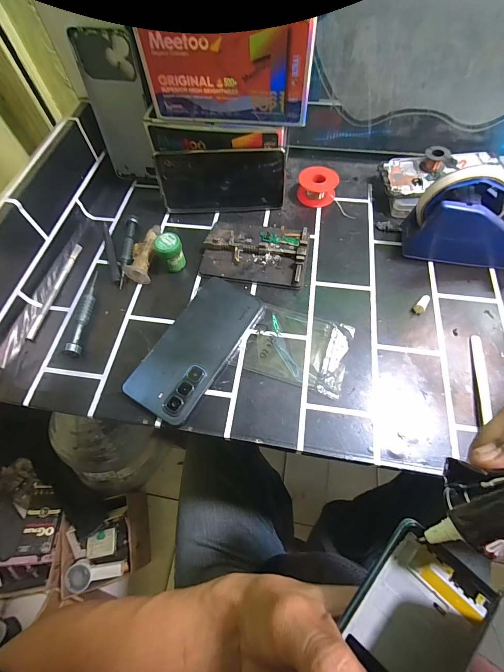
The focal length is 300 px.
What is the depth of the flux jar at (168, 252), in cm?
37.1
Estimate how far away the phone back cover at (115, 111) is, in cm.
40.3
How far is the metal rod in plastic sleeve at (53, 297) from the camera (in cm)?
37.2
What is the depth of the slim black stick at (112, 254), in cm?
39.4
